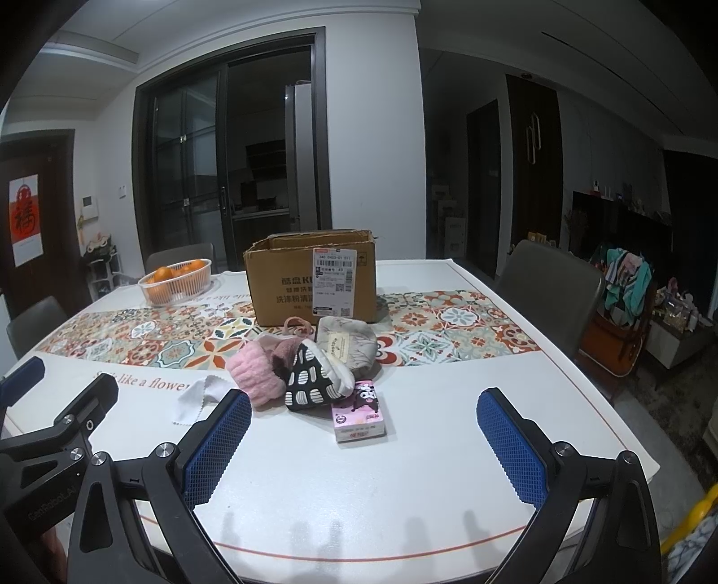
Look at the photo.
[request] Depth to pixel 469,243, please. Answer in meters. Format: JSON
[reply] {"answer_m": 3.54}
[request] Which has the lower depth value, pixel 189,142 or pixel 439,165? Format: JSON
[reply] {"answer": "pixel 189,142"}
[request] Which would the camera see as farther away: pixel 408,365 or pixel 329,98? Format: JSON
[reply] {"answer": "pixel 329,98"}
[request] What's the depth to pixel 409,107, in meters? Format: JSON
[reply] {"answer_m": 1.35}
[request] So how far away from us is pixel 413,243 in this picture, in meters? Format: JSON
[reply] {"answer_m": 1.71}
